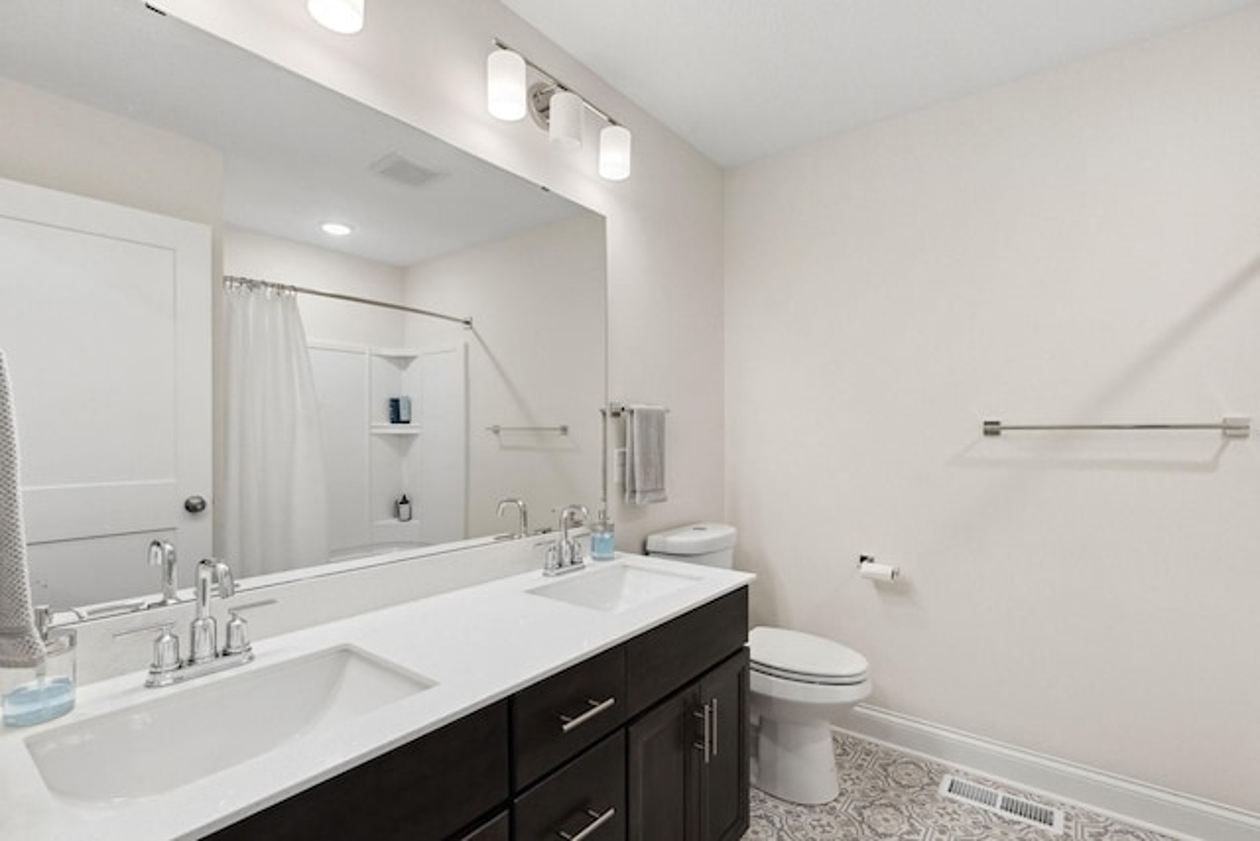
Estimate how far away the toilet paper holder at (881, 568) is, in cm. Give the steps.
Edge pixels: (857, 563), (899, 577)
True size ≈ 16.6 cm
Size in pixels = √((899 − 857)² + (577 − 563)²) = 44 px
Focal length ≈ 580 px
Depth = focal length × true size / size in pixels = 580 × 16.6 / 44 = 218.8 cm
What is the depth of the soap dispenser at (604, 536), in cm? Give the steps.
Edge pixels: (603, 504), (603, 561)
True size ≈ 18.0 cm
Size in pixels = 561 − 504 = 57 px
Depth = focal length × true size / size in pixels = 580 × 18.0 / 57 = 183.2 cm
